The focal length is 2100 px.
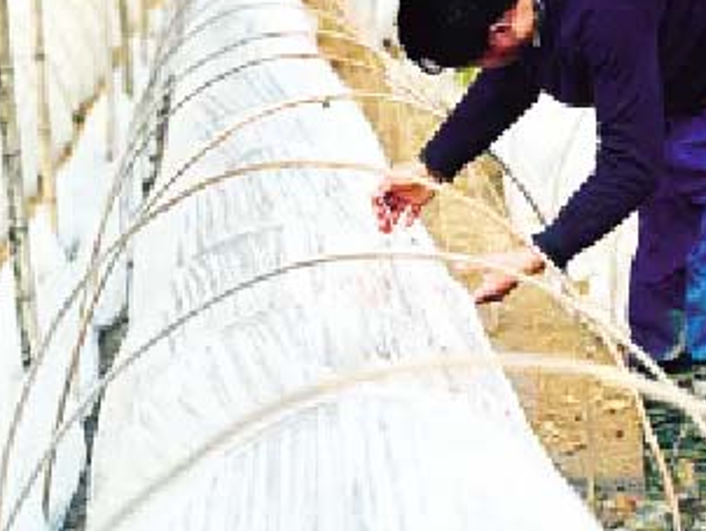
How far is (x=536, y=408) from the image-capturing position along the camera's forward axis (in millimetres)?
7751

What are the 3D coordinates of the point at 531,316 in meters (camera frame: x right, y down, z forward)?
(0.79, 0.23, 9.26)

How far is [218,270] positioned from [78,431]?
169 cm

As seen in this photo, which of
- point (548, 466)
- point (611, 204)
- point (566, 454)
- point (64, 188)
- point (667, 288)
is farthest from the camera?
point (64, 188)

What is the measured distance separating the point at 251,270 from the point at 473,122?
643 millimetres

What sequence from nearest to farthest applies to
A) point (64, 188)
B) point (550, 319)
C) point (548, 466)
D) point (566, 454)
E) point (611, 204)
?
point (548, 466), point (611, 204), point (566, 454), point (550, 319), point (64, 188)

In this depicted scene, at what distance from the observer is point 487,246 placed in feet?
34.9

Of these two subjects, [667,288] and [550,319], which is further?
[550,319]

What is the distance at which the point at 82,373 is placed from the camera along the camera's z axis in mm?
7372

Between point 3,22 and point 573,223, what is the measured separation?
2933 millimetres

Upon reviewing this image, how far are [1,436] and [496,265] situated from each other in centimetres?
284

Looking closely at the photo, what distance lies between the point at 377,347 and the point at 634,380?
1.70 meters

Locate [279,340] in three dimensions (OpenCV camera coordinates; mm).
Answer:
(-152, 155, 4338)

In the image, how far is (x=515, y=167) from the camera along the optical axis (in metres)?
10.4

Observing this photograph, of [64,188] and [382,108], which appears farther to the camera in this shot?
[382,108]

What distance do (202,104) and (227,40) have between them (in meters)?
2.36

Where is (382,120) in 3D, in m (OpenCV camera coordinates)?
(0.18, -0.89, 12.82)

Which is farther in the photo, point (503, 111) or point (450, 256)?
point (503, 111)

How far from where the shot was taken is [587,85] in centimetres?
483

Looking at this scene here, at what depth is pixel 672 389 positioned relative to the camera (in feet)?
8.60

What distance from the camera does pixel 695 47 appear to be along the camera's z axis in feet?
16.9

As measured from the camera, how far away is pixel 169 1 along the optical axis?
2188cm

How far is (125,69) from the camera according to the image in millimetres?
13911
